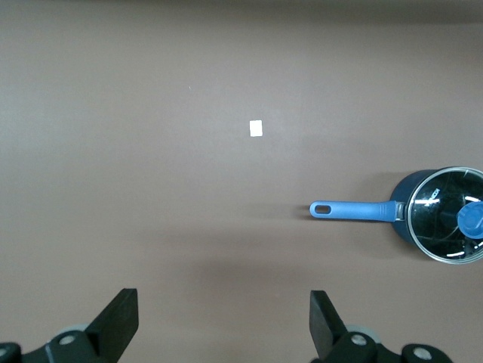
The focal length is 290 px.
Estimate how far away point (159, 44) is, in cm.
59.5
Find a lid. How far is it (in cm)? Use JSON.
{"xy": [448, 234], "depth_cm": 51.6}
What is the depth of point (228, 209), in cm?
60.9
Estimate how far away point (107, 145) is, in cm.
61.1
